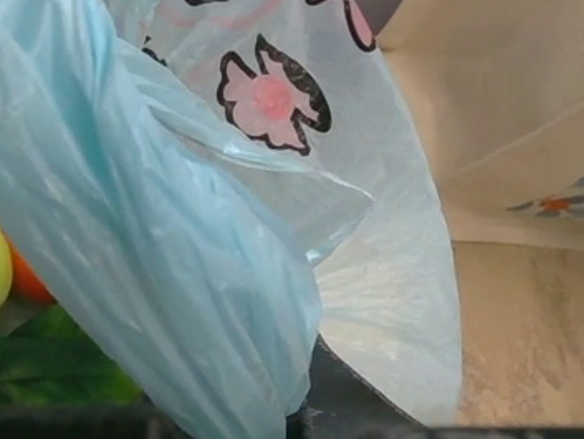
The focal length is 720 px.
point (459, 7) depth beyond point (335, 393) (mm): 324
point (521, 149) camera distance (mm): 363
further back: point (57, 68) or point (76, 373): point (76, 373)
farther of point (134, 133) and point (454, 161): point (454, 161)
